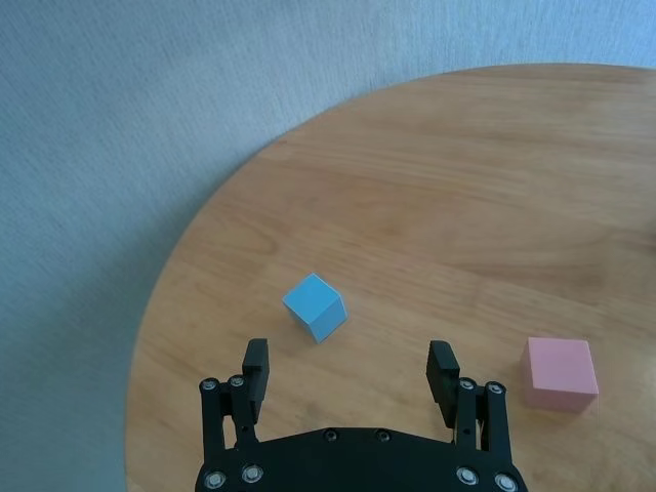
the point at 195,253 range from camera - 14.8 inches
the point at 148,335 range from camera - 12.9 inches
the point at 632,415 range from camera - 8.6 inches
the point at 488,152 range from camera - 14.9 inches
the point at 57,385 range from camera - 20.2 inches
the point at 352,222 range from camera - 14.1 inches
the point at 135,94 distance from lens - 14.5 inches
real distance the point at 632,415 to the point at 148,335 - 13.0 inches
